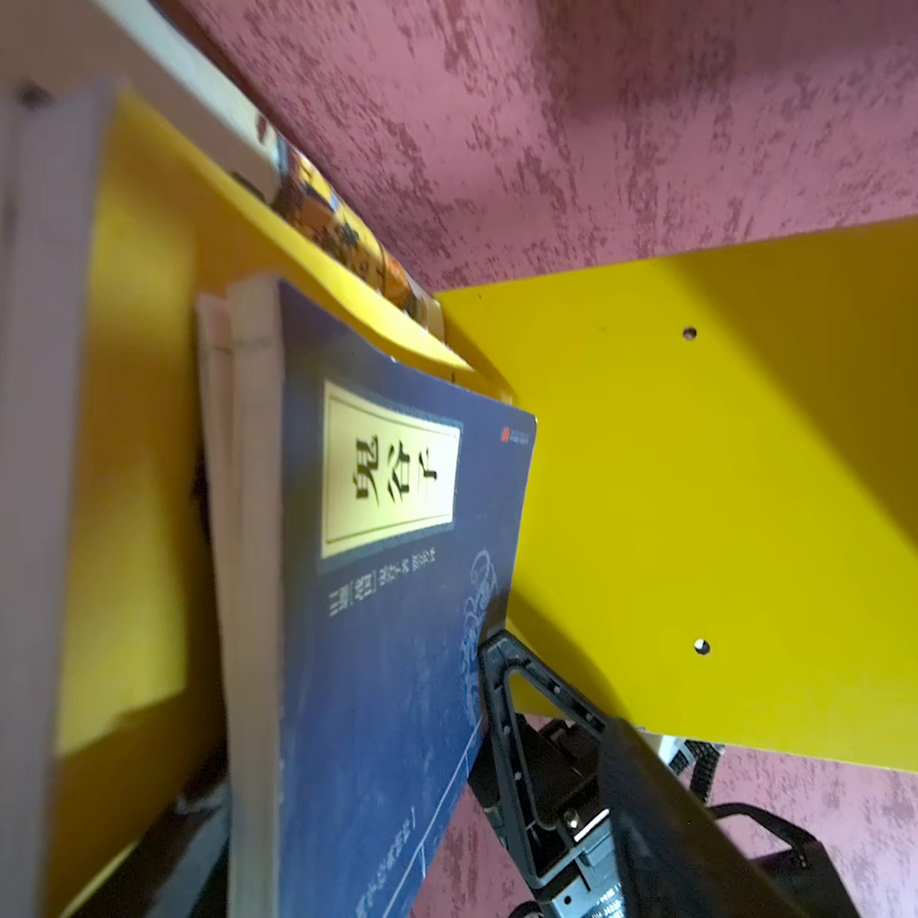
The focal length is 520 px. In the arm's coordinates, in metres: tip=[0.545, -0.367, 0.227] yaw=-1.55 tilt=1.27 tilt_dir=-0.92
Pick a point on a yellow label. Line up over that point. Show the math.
Yellow label: at (389, 450)
Spot straight below the gripper: (356, 744)
Error right in the image ~ 0.003 m
Error up in the image ~ 0.053 m
Image right, in the arm's axes = (cos(yaw), sin(yaw)) = (cos(-1.55), sin(-1.55)) = (0.021, -1.000)
Image up, in the arm's axes = (-sin(yaw), cos(yaw)) = (1.000, 0.021)
Move = error right * image right + error up * image up = 0.003 * (0.021, -1.000) + 0.053 * (1.000, 0.021) = (0.053, -0.002) m
New position = tip + move = (0.545, -0.367) + (0.053, -0.002) = (0.598, -0.369) m
Distance to move = sqrt(0.053**2 + (-0.002)**2) = 0.053 m
Already lined up (within 0.02 m)? 0.053 >= 0.02, so no
